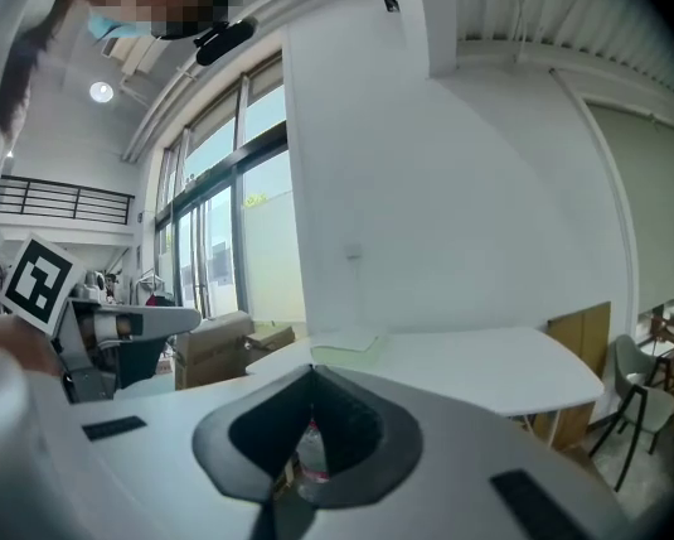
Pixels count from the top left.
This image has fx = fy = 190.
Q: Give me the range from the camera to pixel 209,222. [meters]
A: It's roughly 2.180 meters from the lens.
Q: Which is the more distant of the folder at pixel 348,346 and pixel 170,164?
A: Pixel 170,164, by depth.
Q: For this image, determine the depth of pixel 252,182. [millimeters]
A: 1942 millimeters from the camera.
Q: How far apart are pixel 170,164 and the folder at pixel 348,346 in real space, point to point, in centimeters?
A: I get 510.4 centimeters.
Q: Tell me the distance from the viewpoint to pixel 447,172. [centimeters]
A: The depth is 94.4 centimeters.
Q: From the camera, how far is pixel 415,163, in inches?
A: It's roughly 39.7 inches from the lens.
